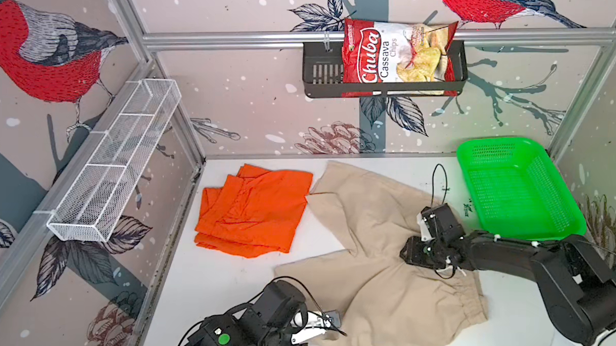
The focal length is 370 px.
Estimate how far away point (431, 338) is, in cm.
85.4
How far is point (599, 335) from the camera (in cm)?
53.1
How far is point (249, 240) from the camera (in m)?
0.991
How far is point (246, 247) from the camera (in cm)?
98.6
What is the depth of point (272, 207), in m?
1.090
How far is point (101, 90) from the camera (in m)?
0.831
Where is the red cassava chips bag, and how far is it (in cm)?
(380, 59), 89.6 cm
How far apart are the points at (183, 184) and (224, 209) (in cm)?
23.2
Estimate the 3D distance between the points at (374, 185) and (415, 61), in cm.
40.5
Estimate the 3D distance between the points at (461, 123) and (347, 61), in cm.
47.5
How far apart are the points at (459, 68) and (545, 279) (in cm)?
60.0
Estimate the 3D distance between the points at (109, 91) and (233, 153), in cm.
44.5
